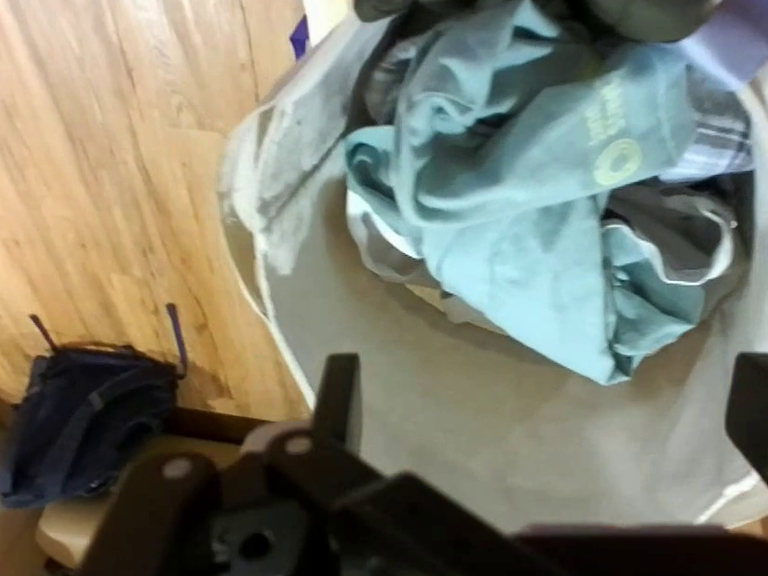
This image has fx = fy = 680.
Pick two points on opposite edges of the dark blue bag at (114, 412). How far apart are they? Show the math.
Physical size ≈ 40.4 cm
Edges: (26, 390), (163, 424)
Size in the image = √((163 − 26)² + (424 − 390)²) = 141 px
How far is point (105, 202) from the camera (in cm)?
154.0
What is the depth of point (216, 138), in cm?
136.8
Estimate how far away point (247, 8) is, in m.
1.17
